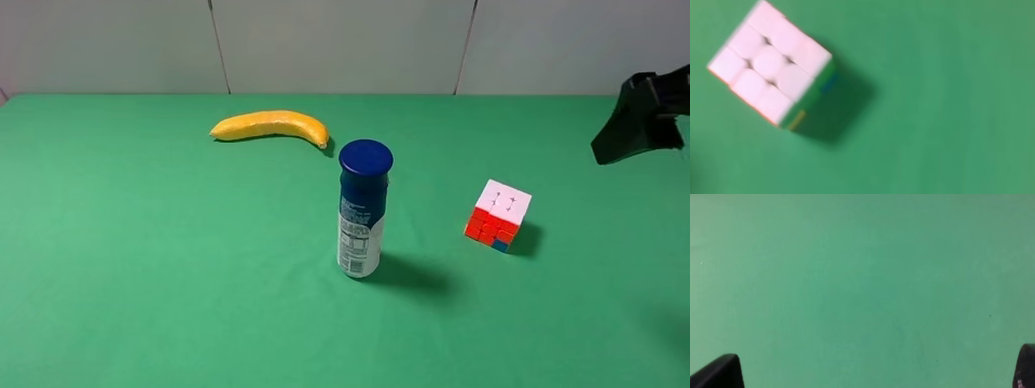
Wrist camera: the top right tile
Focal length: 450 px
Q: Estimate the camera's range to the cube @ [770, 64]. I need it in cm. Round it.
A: 29 cm.
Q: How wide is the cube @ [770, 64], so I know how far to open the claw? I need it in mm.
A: 74 mm.
